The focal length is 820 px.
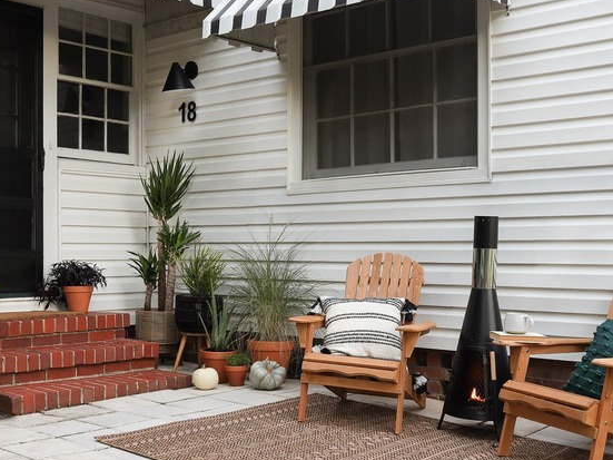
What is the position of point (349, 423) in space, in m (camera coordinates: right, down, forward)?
(0.26, 1.16, 4.87)

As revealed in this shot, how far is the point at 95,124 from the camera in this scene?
7.22 metres

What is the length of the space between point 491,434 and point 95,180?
4.09 m

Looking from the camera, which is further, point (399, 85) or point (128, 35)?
point (128, 35)

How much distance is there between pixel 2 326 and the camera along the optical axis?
5.76 m

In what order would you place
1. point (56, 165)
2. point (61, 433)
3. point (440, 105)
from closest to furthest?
point (61, 433) < point (440, 105) < point (56, 165)

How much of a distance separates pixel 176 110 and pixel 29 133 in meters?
1.29

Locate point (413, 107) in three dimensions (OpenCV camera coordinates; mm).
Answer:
(764, -876, 5881)

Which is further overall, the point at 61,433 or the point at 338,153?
the point at 338,153

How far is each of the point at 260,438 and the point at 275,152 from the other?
8.81ft

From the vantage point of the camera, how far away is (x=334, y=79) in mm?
6337

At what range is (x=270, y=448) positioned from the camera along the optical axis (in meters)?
4.27

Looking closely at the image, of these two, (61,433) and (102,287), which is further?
(102,287)

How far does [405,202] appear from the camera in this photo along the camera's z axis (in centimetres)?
571

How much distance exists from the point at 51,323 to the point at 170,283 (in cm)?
107

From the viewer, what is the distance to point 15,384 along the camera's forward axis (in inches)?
214

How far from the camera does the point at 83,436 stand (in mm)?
4478

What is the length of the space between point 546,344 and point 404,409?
1.34m

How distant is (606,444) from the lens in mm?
4488

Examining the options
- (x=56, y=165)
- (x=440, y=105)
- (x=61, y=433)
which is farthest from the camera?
(x=56, y=165)

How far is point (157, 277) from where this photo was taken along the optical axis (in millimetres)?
6876

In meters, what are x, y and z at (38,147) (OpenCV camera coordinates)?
(-2.22, -0.68, 6.71)

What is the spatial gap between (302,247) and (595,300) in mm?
2245
